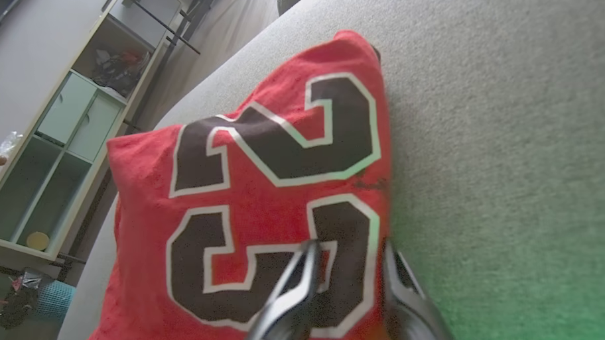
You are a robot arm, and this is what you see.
> Of the two, the garment at (138, 325) and pixel (566, 307), which one is farther back?
the garment at (138, 325)
> Can you tell me whether pixel (117, 95) or pixel (206, 254) is closer to the camera?
pixel (206, 254)
> Is pixel (523, 299) located more distant from the camera compared to pixel (323, 147)?
no
> the depth at pixel (572, 198)?
7.4 centimeters
> I'd like to know the distance between the garment at (138, 325) and pixel (523, 299).
13.7 centimeters
> Depth to pixel (589, 271), please.
6.4 centimeters
> Tell me the distance between pixel (566, 307) and pixel (572, 198).
2.7 centimeters
